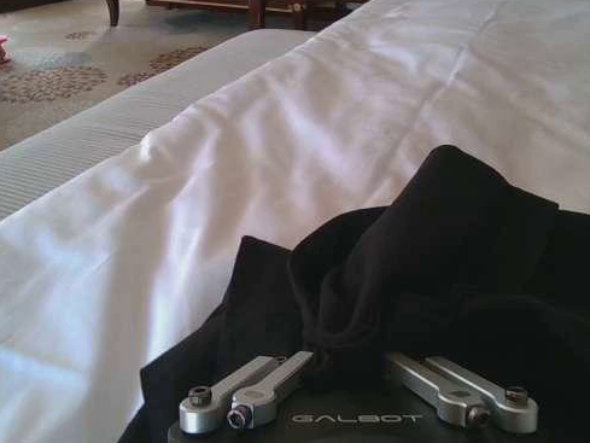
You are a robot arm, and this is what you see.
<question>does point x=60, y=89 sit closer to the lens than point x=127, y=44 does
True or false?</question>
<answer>True.</answer>
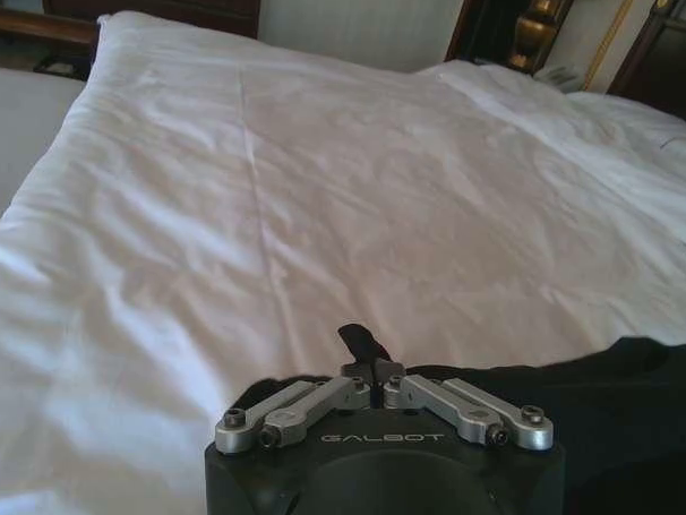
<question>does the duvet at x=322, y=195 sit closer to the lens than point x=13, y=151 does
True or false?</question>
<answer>True.</answer>
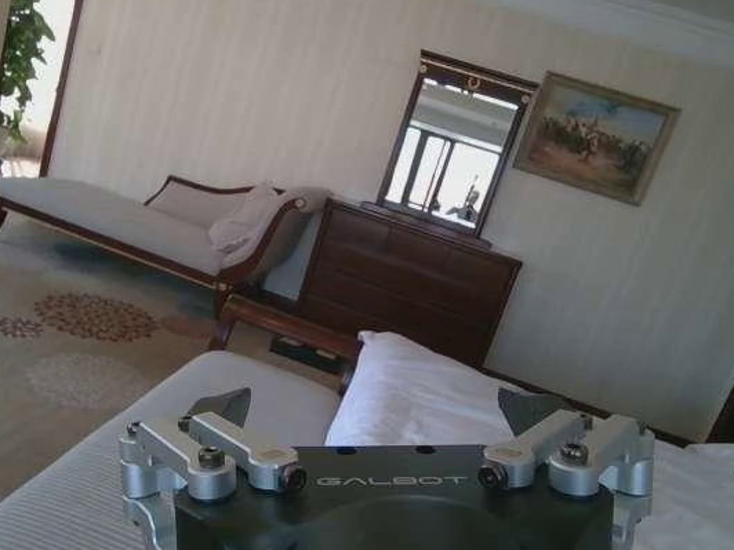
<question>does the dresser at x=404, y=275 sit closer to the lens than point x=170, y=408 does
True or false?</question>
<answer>False.</answer>
